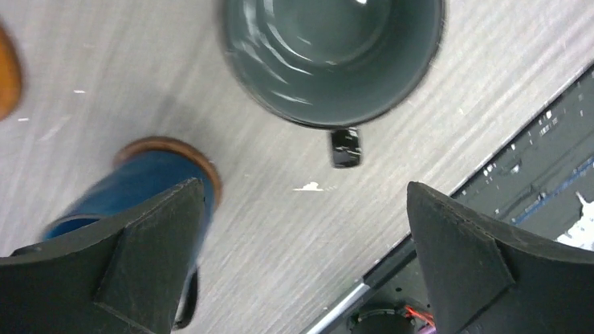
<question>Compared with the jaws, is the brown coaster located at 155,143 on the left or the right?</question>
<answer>That's left.</answer>
